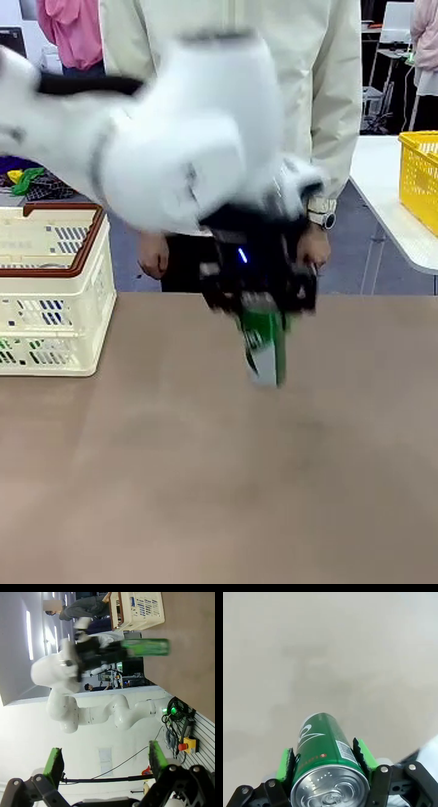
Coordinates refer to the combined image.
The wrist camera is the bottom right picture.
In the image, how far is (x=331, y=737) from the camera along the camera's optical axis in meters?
0.133

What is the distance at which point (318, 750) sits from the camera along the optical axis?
0.377 ft

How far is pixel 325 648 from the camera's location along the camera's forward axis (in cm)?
34.4

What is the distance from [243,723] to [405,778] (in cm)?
31.5

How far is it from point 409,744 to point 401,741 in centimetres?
3.1

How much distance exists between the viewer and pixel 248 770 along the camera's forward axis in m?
0.341

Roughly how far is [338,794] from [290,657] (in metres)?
0.281

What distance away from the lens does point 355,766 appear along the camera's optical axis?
99 millimetres

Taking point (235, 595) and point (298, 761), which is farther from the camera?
point (235, 595)

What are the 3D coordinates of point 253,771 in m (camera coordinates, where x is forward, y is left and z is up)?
(0.344, 0.160, -0.154)

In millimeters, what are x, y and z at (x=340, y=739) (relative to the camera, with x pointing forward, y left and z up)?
(137, -8, -30)

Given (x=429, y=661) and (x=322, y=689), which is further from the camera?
(x=429, y=661)

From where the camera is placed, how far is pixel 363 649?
0.364 meters

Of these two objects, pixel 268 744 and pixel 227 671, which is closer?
pixel 227 671

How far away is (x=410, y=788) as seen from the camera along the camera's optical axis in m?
0.093

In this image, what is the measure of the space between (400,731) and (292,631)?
32.9 centimetres

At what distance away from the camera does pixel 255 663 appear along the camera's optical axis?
316mm
